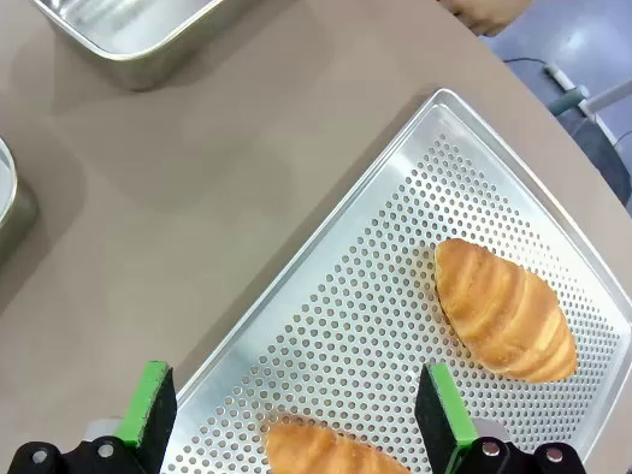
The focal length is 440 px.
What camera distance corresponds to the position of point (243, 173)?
0.271 m

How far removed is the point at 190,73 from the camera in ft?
0.897

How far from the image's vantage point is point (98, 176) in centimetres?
24.8

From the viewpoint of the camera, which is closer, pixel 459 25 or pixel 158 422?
pixel 158 422

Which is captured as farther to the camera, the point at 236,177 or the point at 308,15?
the point at 308,15

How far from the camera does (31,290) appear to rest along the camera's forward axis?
22.6 centimetres

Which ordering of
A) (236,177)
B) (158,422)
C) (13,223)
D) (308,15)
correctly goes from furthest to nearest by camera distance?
(308,15), (236,177), (13,223), (158,422)

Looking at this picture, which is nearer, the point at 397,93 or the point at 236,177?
the point at 236,177

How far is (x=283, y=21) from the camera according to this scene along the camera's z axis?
297mm

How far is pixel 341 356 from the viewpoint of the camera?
0.266 meters

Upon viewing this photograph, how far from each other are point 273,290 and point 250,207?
0.053 m

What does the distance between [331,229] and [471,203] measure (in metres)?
0.111

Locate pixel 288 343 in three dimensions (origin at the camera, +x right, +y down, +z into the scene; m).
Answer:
(-0.017, 0.065, 0.259)

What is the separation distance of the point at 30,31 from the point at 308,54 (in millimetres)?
212

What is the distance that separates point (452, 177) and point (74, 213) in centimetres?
25.9

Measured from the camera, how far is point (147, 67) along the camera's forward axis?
23.1 cm

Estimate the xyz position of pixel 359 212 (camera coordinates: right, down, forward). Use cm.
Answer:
(2.8, -1.6, 28.4)

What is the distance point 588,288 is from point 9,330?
0.440 meters

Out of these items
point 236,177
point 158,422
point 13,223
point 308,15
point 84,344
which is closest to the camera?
point 158,422

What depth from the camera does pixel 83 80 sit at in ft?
0.834

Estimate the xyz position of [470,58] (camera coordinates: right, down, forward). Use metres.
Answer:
(0.132, -0.152, 0.335)

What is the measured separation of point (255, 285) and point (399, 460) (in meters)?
0.152

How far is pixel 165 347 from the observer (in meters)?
0.243
